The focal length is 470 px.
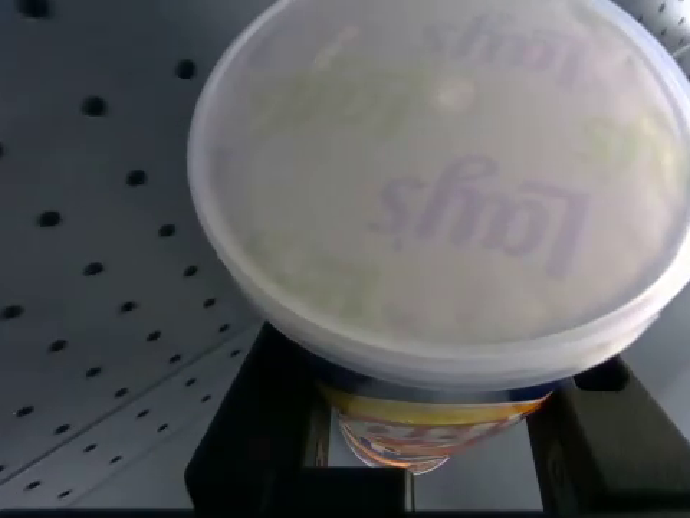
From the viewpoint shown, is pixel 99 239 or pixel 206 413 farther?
pixel 206 413

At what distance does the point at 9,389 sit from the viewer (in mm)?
190

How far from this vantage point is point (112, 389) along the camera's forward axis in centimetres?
22.2

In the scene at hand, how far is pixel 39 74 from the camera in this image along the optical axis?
13.4 cm

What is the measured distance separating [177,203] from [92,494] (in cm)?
16.9

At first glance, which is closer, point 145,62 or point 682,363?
point 145,62

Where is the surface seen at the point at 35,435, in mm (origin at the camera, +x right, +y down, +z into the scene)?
(-132, 76, 210)

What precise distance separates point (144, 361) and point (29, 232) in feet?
0.285

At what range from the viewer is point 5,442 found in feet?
0.668

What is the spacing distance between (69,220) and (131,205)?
20 millimetres

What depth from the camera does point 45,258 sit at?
0.167 m

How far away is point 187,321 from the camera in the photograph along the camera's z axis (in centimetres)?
22.5

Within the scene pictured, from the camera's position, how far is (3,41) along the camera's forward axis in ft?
0.412

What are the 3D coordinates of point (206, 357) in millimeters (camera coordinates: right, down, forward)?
(-70, 51, 246)

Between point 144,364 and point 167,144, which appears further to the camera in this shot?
point 144,364

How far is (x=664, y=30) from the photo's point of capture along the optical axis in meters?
0.314

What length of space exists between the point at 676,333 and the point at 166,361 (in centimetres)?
29.1
